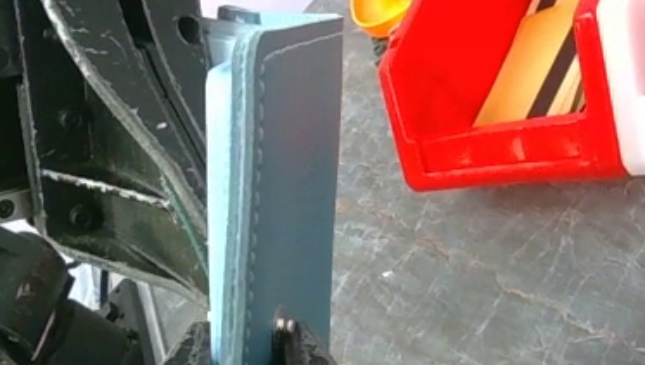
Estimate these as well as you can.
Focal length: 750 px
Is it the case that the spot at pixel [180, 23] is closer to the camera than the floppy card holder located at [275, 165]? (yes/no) no
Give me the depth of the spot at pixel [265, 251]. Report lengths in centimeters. Measured from the camera, the spot at pixel [265, 251] is 12.3 centimeters away.
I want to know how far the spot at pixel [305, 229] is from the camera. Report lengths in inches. In this image, the depth of the spot at pixel [305, 229] is roughly 5.5 inches.
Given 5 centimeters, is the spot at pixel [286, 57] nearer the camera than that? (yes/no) no
